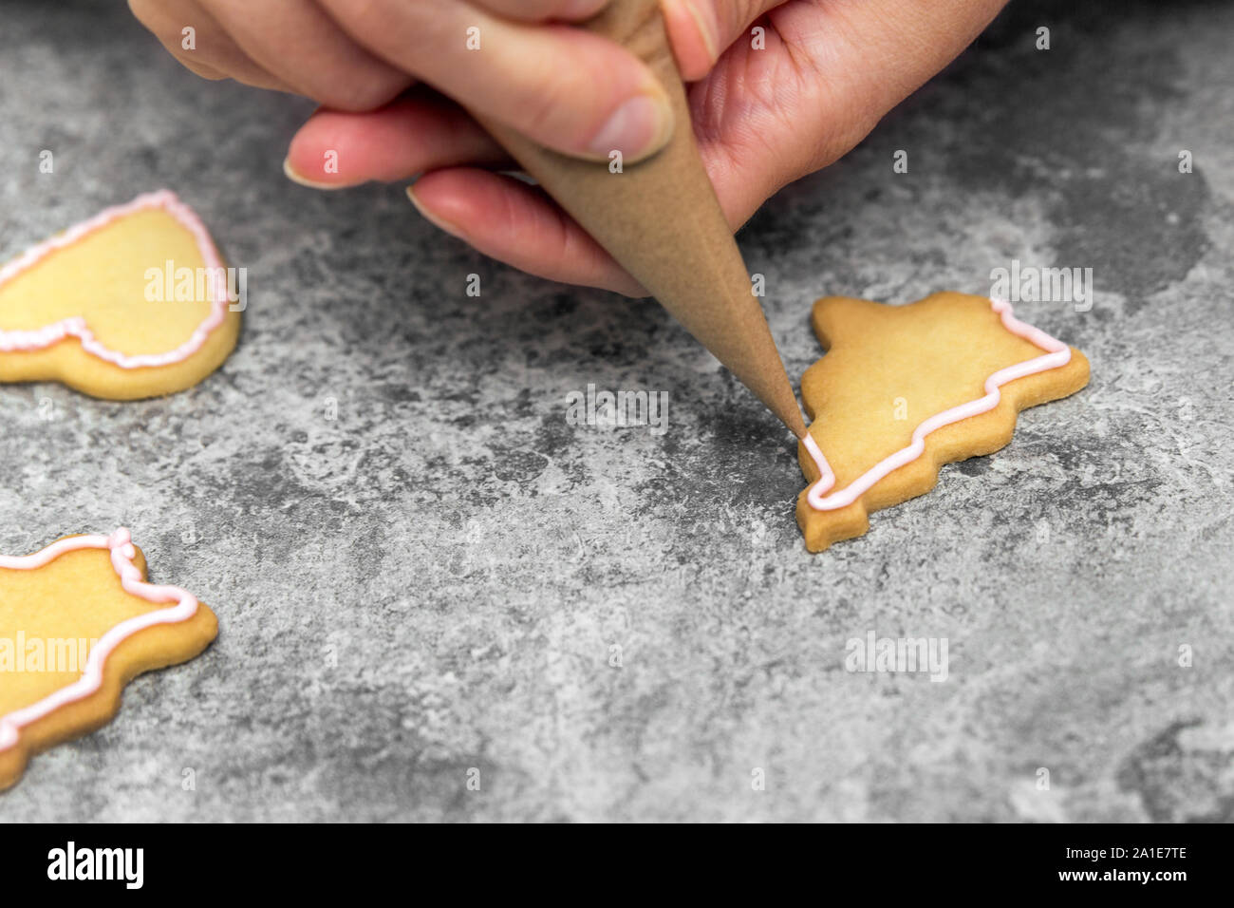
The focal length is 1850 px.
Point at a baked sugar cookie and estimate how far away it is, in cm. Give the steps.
Position in the image: (913, 399)
Edges: (797, 498), (1029, 325)
Size in pixels = sqrt((1029 - 797)**2 + (498 - 325)**2) = 289 px
True size ~ 6.0 cm
Distance from the camera = focal length * true size / size in pixels = 1850 * 6.0 / 289 = 38.4 cm
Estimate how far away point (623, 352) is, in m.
0.410
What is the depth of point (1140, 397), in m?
0.387
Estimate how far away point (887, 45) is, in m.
0.390
